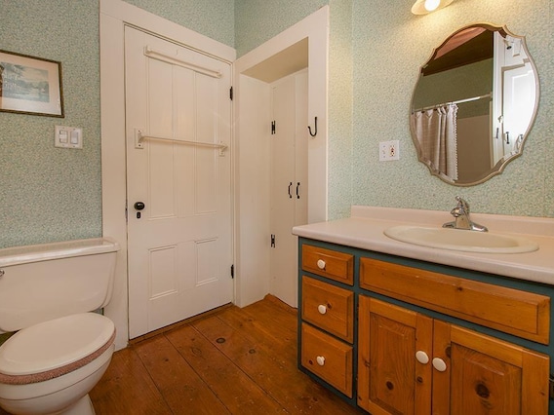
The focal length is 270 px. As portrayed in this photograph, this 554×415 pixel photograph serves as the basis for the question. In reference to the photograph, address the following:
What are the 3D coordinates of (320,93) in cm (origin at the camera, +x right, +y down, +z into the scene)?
(26, -69, 164)

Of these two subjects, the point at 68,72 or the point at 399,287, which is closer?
the point at 399,287

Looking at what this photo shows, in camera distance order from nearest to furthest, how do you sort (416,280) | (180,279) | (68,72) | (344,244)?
(416,280) → (344,244) → (68,72) → (180,279)

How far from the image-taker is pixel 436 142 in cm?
142

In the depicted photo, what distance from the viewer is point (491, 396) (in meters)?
0.80

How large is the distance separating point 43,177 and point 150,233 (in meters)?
0.65

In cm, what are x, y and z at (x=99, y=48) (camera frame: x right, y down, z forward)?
(-104, -94, 161)

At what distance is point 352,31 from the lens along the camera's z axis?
5.71 feet

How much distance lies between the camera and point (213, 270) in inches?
86.8

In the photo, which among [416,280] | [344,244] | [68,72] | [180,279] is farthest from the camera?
[180,279]

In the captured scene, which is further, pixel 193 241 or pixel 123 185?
pixel 193 241

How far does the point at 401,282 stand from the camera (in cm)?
100

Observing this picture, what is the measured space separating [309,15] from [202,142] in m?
1.11

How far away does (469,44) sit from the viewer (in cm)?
129

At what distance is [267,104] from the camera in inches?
93.7

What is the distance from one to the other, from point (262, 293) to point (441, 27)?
7.31 feet

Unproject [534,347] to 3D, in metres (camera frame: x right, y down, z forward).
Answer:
(0.71, 0.38, 0.74)

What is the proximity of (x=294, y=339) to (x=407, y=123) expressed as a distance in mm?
1537

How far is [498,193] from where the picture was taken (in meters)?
1.24

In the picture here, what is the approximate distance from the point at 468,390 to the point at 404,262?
0.42 metres

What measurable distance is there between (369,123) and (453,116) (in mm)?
456

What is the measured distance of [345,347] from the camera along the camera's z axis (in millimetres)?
1198

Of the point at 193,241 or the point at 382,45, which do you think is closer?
the point at 382,45
